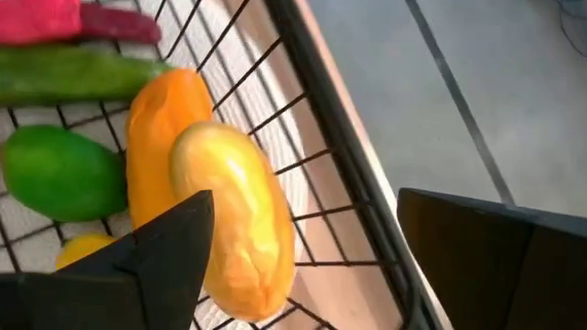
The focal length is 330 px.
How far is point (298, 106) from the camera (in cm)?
29.2
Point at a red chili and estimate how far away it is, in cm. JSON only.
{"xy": [12, 13], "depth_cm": 17.1}
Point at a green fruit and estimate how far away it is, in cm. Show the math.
Position in the image: (64, 174)
Edge pixels: (63, 129), (63, 222)
Size in the image = 222 − 129 = 93 px
True size ≈ 5.2 cm
Distance from the camera = focal length × true size / size in the image = 330 × 5.2 / 93 = 18.5 cm
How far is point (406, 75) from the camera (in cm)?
158.0
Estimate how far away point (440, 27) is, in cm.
176.7
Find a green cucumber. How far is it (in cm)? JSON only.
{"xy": [44, 71], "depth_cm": 18.9}
